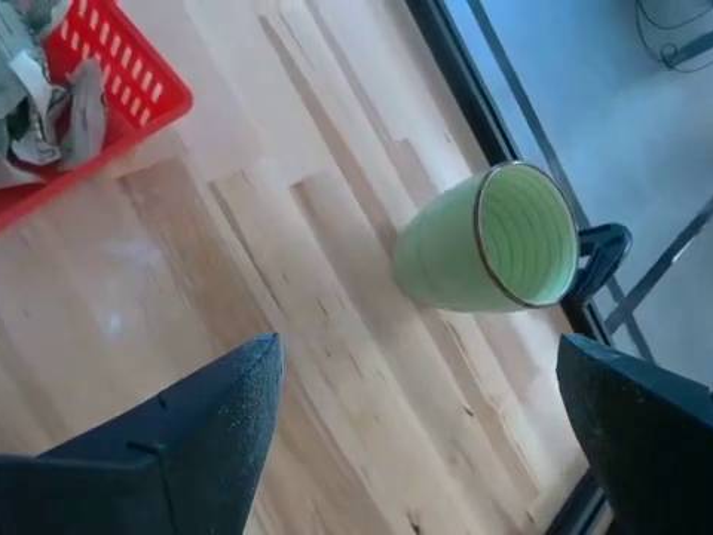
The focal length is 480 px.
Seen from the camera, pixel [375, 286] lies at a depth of 34cm.
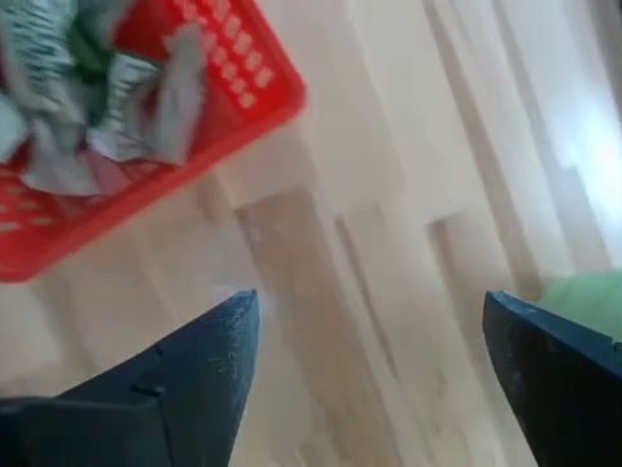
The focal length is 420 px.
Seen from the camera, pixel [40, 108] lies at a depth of 16cm.
